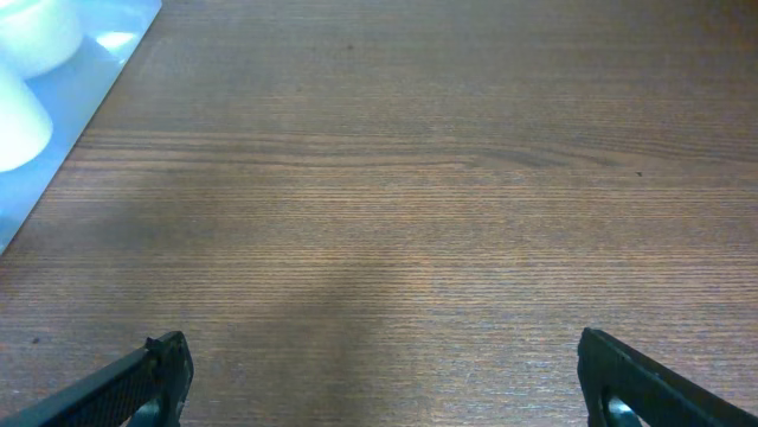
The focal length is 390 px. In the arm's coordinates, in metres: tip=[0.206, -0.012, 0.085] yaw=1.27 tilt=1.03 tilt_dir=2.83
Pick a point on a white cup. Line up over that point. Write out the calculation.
White cup: at (25, 118)
Where the gripper would land: (370, 409)
Gap right in the image ≈ -0.213 m
Gap up in the image ≈ 0.153 m
Image right, in the arm's axes = (cos(yaw), sin(yaw)) = (cos(1.27), sin(1.27)) = (0.296, 0.955)
Image up, in the arm's axes = (-sin(yaw), cos(yaw)) = (-0.955, 0.296)
Move = gap right · image right + gap up · image up = -0.213 · (0.296, 0.955) + 0.153 · (-0.955, 0.296) = (-0.209, -0.158) m
Target = tip + move = (0.206, -0.012) + (-0.209, -0.158) = (-0.003, -0.170) m
Distance to move = √((-0.209)² + (-0.158)²) = 0.262 m
Lined up already (within 0.02 m)? 0.262 ≥ 0.02, so no
